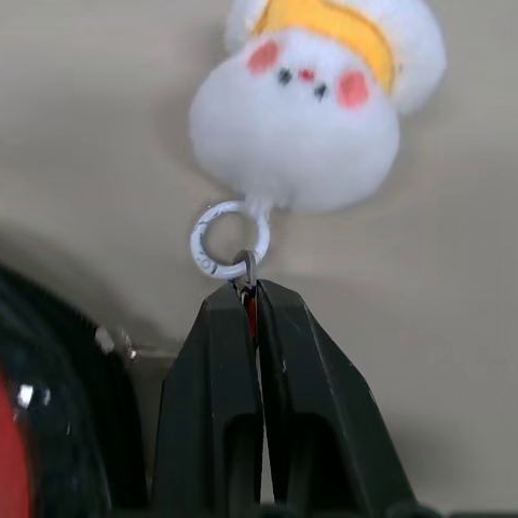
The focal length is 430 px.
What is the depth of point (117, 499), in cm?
9.1
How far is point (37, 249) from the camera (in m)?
0.124
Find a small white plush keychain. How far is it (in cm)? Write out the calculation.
Pixel: (292, 119)
Edges: (191, 139), (398, 139)
Apparent span = 398 − 191 = 207 px
Real span ≈ 5.4 cm
Depth = focal length × real span / apparent span = 430 × 5.4 / 207 = 11.2 cm
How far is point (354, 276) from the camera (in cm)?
11.6
